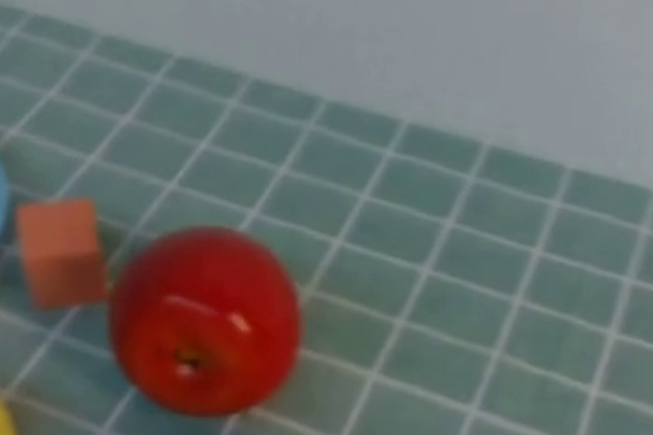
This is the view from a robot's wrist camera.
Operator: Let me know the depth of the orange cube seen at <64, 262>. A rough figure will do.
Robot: 50 centimetres.
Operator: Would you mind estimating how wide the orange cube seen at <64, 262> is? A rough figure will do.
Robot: 4 centimetres.
